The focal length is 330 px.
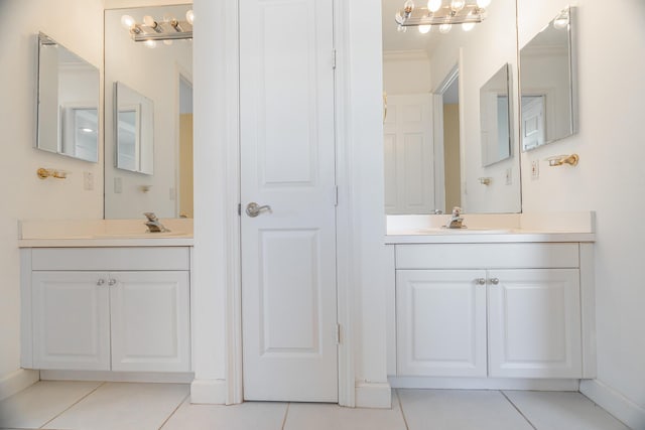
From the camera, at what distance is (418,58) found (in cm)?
203

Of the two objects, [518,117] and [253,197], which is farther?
[518,117]

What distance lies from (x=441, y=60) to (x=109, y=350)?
2.51 metres

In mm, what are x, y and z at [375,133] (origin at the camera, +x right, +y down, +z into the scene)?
(241, -372, 1484)

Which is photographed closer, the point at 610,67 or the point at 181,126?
the point at 610,67

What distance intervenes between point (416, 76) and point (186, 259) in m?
1.73

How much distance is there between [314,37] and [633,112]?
1.36m

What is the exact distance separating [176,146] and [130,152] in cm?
37

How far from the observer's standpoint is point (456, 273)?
157 cm

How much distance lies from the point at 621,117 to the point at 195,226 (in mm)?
1919

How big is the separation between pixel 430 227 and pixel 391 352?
833mm

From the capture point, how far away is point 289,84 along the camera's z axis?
1526 millimetres

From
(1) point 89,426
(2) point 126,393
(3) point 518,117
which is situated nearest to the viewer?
(1) point 89,426

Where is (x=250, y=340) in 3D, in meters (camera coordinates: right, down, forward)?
(-0.34, 0.59, 1.53)

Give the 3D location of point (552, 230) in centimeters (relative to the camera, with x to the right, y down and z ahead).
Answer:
(123, 8, 173)

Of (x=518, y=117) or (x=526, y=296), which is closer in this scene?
(x=526, y=296)

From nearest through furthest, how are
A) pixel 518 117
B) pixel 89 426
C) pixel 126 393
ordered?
1. pixel 89 426
2. pixel 126 393
3. pixel 518 117

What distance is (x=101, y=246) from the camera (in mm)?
1670

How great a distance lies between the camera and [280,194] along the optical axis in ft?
5.02

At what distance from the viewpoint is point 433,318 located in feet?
5.14

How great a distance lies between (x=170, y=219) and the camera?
2.15 metres

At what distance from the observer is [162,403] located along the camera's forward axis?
60.5 inches

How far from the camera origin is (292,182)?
1.53 meters
